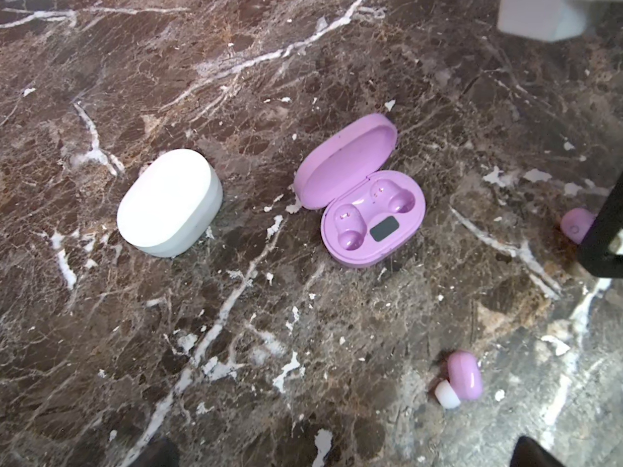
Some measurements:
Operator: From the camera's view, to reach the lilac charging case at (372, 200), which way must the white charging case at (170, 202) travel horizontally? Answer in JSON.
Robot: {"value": "right"}
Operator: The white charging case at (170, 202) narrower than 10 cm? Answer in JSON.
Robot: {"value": true}
